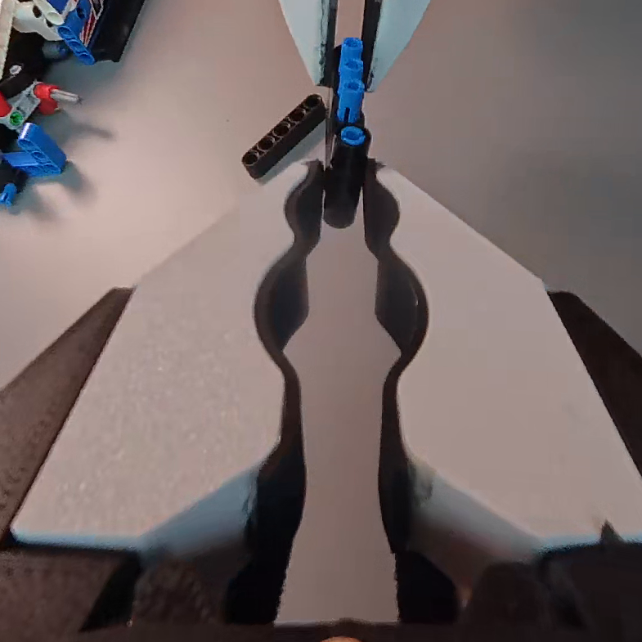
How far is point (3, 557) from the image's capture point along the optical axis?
0.068 meters

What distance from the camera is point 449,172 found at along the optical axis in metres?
0.217

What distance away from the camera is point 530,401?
0.080 m

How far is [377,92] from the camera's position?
9.47 inches

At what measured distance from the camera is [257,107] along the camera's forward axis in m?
0.256

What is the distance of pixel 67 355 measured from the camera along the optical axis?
8.7 cm

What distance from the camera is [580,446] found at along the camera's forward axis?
0.075 metres

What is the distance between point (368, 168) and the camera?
12.8cm
